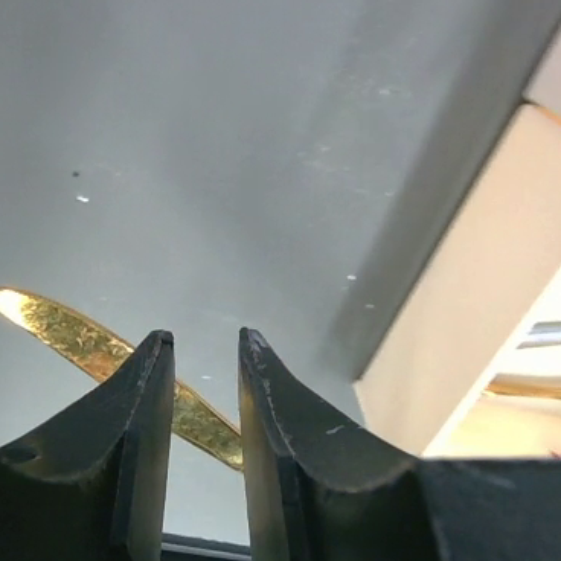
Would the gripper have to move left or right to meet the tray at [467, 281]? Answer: The tray at [467, 281]? right.
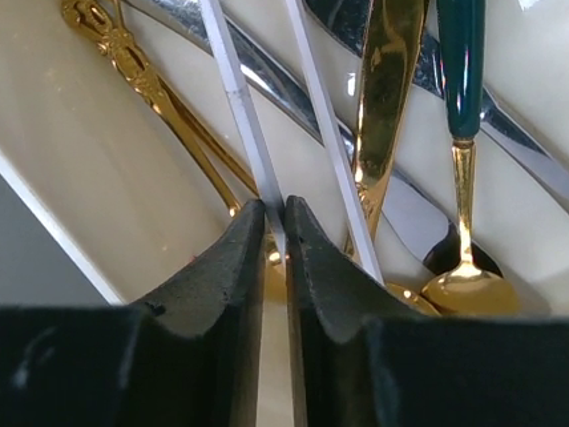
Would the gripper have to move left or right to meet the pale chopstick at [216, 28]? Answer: The pale chopstick at [216, 28]? left.
